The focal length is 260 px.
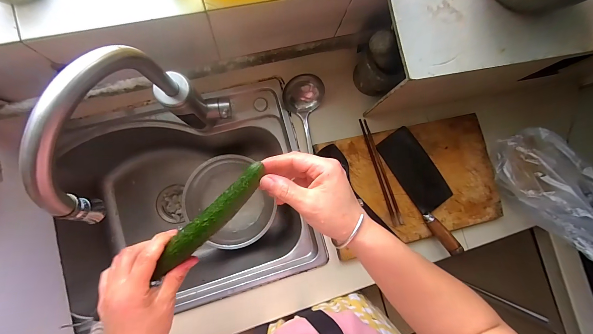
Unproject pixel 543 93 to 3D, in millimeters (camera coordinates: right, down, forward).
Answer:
(735, -219, 770)

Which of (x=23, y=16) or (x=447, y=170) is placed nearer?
(x=23, y=16)

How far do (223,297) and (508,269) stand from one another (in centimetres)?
85.3

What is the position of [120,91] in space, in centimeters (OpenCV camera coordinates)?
(-28.9, -12.5, 42.7)

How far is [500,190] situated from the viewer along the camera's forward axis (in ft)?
2.001

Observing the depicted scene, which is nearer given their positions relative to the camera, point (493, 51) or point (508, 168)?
point (493, 51)

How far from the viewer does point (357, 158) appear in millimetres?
581

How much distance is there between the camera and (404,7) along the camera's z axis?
426mm

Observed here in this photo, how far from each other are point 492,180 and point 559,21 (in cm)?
32.8

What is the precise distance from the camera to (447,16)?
436 mm

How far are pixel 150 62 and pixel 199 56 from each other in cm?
23.6

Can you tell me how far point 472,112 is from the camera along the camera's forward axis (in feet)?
2.076

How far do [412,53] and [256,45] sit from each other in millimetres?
313

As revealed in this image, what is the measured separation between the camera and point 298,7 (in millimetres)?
525

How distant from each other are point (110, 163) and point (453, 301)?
31.99 inches

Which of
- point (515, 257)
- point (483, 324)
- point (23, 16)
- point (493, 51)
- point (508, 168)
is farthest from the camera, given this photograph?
point (515, 257)

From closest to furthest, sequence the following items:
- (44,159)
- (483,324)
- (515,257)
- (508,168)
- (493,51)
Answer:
(44,159) < (483,324) < (493,51) < (508,168) < (515,257)

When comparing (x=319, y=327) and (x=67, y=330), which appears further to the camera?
(x=67, y=330)

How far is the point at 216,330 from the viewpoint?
0.518 m

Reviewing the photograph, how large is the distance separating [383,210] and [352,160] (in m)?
0.128

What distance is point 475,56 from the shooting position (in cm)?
43.8

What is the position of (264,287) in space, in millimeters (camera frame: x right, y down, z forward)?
(-70, 260, 559)

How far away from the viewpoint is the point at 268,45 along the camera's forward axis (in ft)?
1.834
